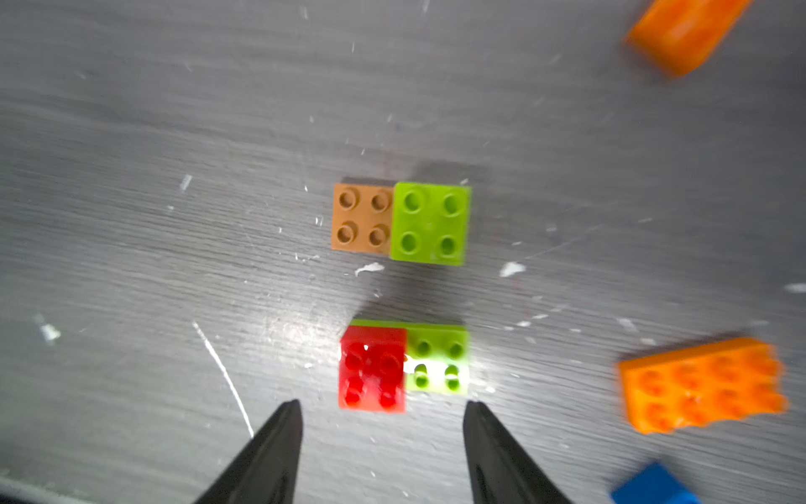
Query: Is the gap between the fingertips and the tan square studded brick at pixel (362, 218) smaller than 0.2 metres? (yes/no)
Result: Yes
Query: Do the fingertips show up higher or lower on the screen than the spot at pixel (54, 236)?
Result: Lower
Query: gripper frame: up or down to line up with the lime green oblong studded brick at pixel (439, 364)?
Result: down
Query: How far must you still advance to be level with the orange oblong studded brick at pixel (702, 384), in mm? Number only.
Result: 32
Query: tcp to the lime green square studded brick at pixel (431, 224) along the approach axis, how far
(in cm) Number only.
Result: 5
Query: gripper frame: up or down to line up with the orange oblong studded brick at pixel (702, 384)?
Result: down
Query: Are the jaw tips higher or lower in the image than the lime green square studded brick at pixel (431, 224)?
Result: Lower
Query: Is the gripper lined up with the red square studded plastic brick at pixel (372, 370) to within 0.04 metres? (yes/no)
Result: Yes
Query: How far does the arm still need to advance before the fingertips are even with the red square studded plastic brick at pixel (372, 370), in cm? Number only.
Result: 3
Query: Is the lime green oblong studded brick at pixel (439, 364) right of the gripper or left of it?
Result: right
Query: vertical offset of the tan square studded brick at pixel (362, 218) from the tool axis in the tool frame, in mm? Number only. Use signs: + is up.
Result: 40
